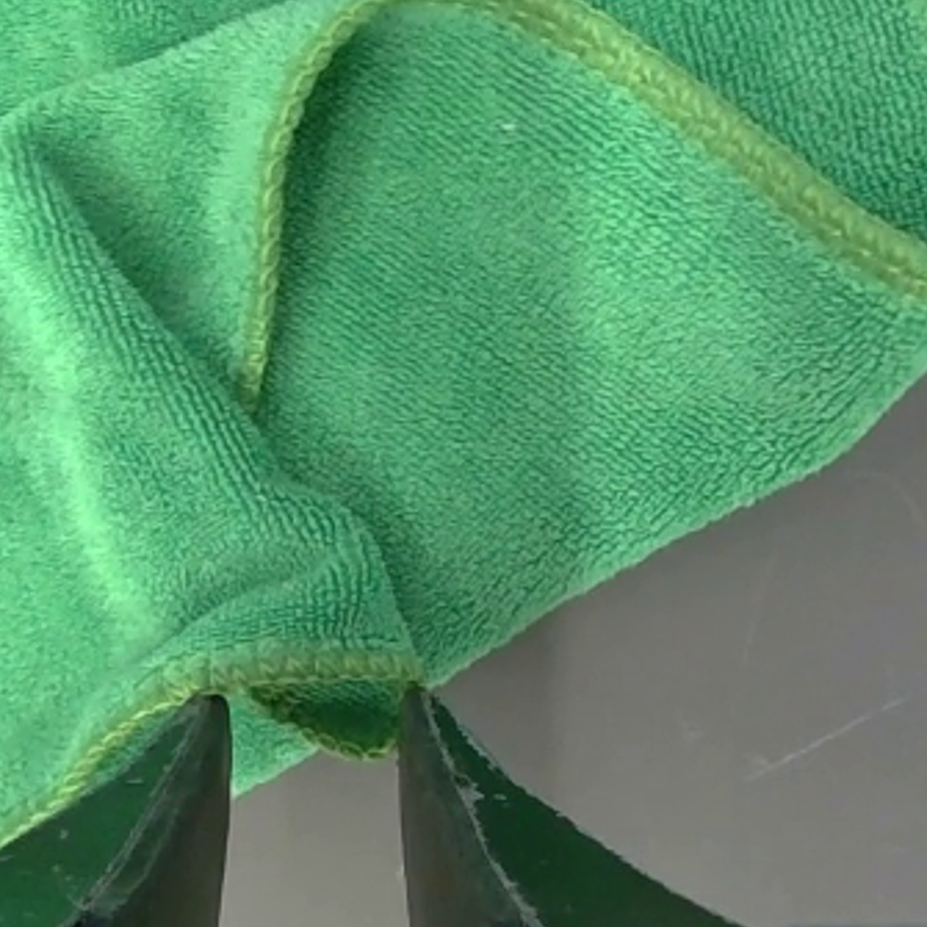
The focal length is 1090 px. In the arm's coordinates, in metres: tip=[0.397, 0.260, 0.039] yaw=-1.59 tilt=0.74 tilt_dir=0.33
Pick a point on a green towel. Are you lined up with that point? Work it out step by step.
Green towel: at (23, 325)
Going straight down, the gripper lands at: (324, 706)
Offset right in the image: about -0.044 m
Offset up in the image: about 0.052 m
Image right, in the arm's axes = (cos(yaw), sin(yaw)) = (cos(-1.59), sin(-1.59)) = (-0.019, -1.000)
Image up, in the arm's axes = (-sin(yaw), cos(yaw)) = (1.000, -0.019)
Move = offset right * image right + offset up * image up = -0.044 * (-0.019, -1.000) + 0.052 * (1.000, -0.019) = (0.053, 0.043) m
Goal = tip + move = (0.397, 0.260) + (0.053, 0.043) = (0.450, 0.303) m
Length of the move = sqrt(0.053^2 + 0.043^2) = 0.068 m
Lined up (within 0.02 m)? 0.068 >= 0.02, so no
